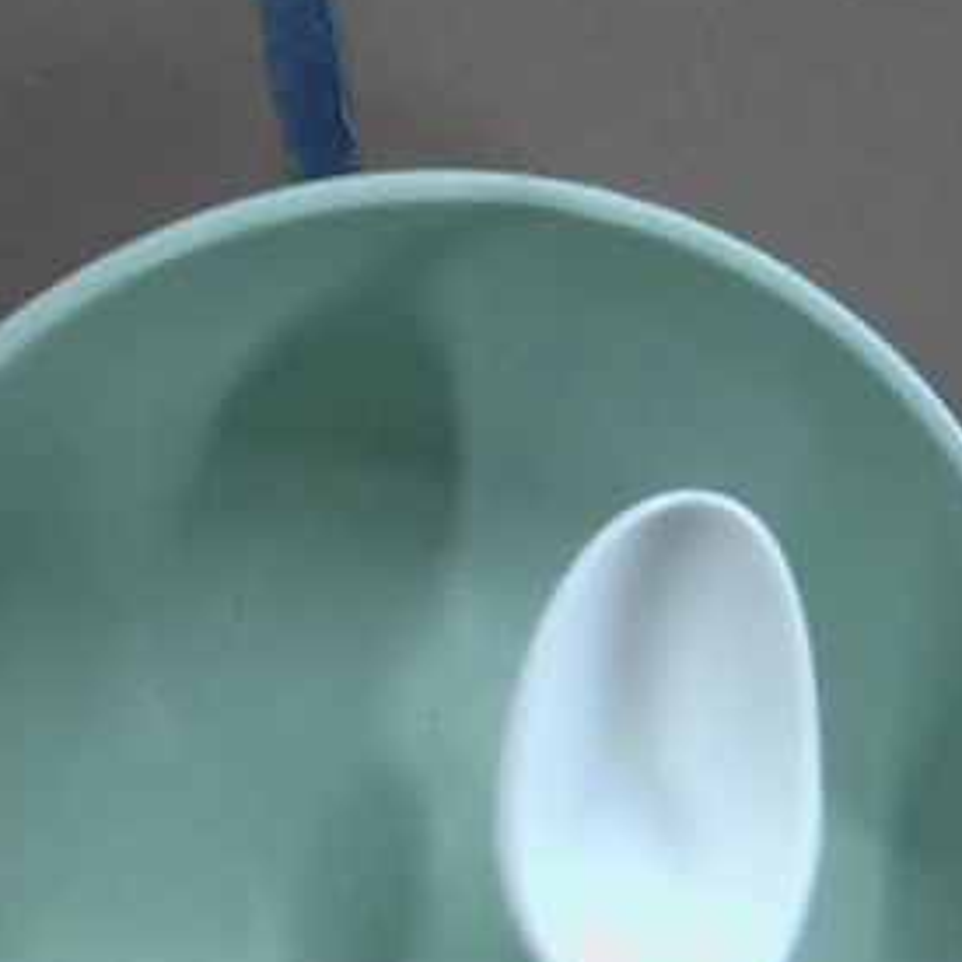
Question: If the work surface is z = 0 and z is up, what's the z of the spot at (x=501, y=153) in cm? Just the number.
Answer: 0

